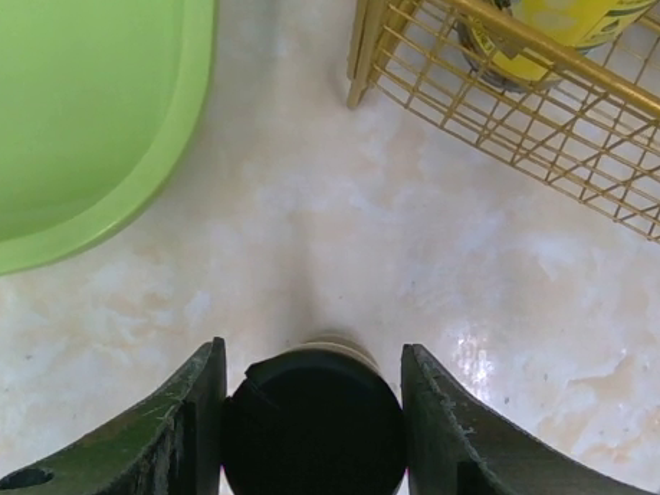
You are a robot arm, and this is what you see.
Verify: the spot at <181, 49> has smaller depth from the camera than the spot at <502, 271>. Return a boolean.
True
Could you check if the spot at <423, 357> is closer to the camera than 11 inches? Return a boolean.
True
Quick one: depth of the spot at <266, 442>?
Roughly 5.2 inches.
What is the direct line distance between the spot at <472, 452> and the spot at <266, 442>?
Roughly 2.4 inches.
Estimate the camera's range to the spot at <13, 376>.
Roughly 9.4 inches.
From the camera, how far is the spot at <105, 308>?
Roughly 9.5 inches.
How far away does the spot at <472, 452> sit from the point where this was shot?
Roughly 3.3 inches.
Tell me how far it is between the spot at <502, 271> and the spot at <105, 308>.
Roughly 6.2 inches.
